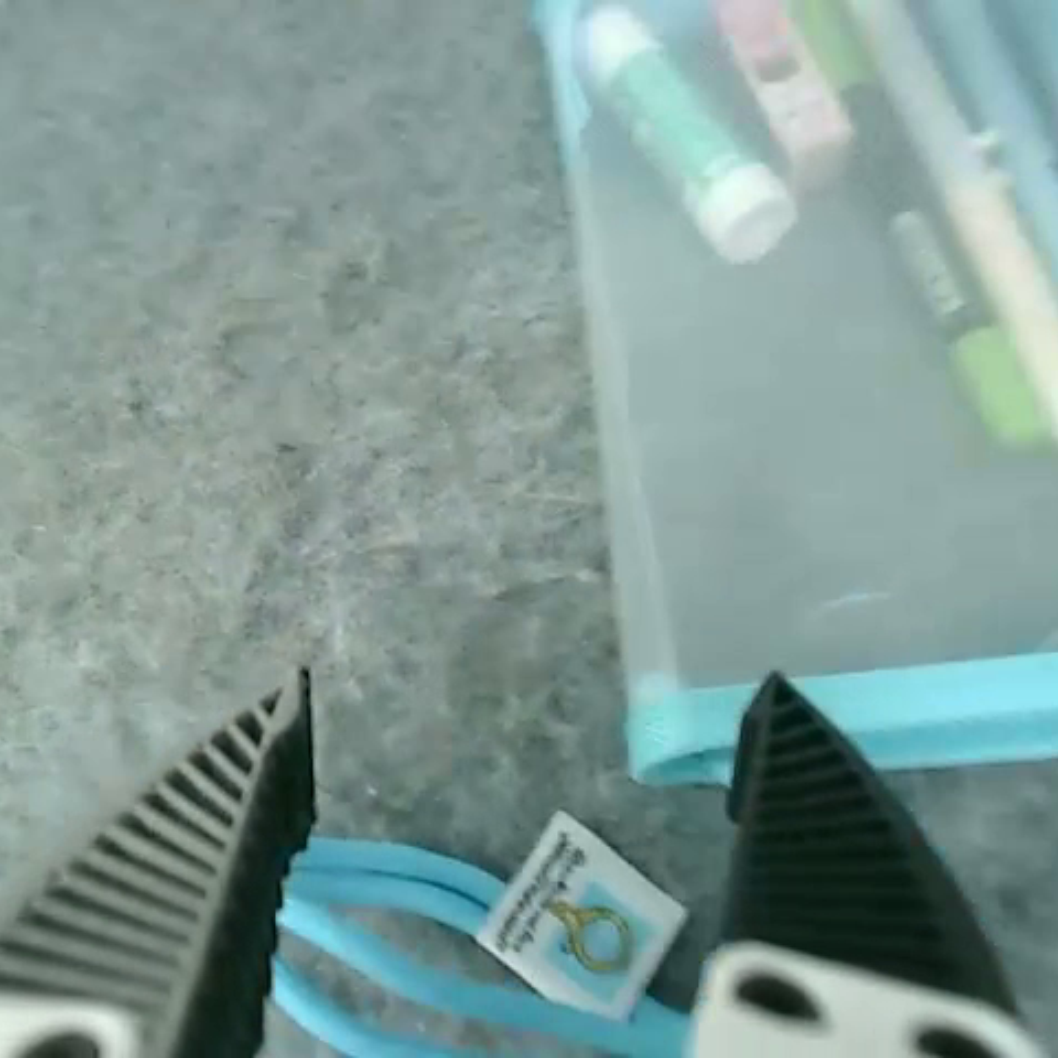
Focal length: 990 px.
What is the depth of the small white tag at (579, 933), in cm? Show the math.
Physical size ~ 2.6 cm
Edge pixels: (540, 993), (625, 864)
Apparent size = sqrt((625 - 540)**2 + (993 - 864)**2) = 154 px
Distance from the camera = focal length * physical size / apparent size = 990 * 2.6 / 154 = 16.7 cm
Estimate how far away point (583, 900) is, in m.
0.17
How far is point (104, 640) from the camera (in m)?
0.22
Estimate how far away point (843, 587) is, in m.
0.18
